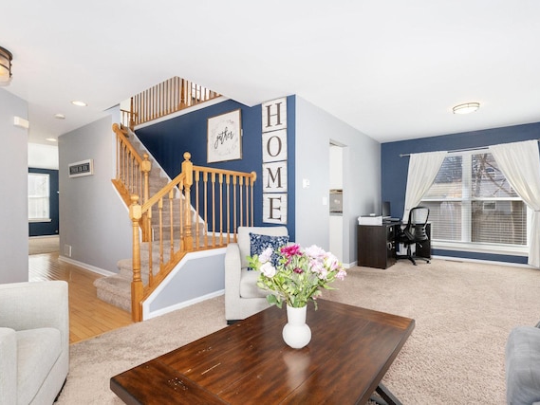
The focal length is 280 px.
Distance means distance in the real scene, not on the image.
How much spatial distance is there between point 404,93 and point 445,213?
3191 mm

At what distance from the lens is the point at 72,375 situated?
179 centimetres

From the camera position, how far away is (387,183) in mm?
6169

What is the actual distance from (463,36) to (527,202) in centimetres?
383

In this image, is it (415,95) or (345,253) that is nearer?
(415,95)

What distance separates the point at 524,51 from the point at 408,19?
1343mm

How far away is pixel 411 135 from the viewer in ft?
18.4

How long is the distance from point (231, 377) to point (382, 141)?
6042 mm

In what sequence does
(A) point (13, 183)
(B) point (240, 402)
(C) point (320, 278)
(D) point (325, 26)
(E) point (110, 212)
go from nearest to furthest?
(B) point (240, 402) → (C) point (320, 278) → (D) point (325, 26) → (A) point (13, 183) → (E) point (110, 212)

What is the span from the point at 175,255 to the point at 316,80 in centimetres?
246

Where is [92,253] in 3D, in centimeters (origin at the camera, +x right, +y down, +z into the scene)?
(-298, 86, 468)

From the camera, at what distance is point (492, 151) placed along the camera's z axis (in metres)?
5.03

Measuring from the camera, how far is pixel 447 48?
8.26ft

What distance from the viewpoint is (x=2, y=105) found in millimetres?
3165

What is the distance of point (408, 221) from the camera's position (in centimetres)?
518

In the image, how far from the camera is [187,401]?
96 cm

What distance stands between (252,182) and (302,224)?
880mm

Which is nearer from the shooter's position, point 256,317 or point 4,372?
point 4,372

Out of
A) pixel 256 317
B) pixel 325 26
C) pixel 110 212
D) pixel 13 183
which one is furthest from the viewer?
pixel 110 212

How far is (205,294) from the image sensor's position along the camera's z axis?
127 inches

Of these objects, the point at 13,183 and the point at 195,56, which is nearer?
the point at 195,56

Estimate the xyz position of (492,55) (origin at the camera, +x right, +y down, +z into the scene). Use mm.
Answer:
(2038, -1352, 2645)

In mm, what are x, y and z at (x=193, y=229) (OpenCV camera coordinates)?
(-1226, 421, 4465)
